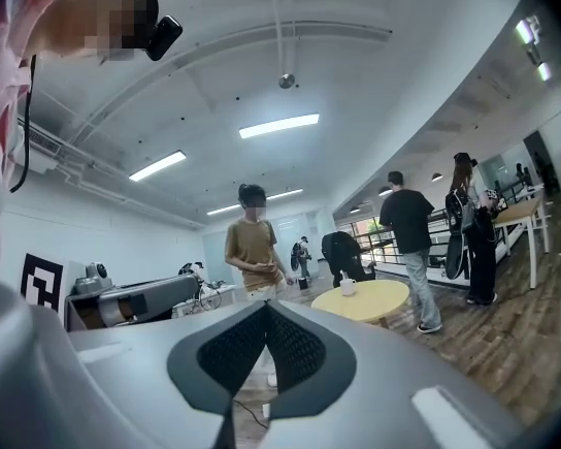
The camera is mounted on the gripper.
Who's farther from the camera here, the surface at (237,137) or the cup near (348,287)?

surface at (237,137)

The surface at (366,166) — depth, in m? Number only.

3.03

The surface at (216,91) vs the surface at (245,172): is the first one nearer the camera? Return a boolean.

true

Depth reading at the surface at (177,221), in m? Number only.

4.79

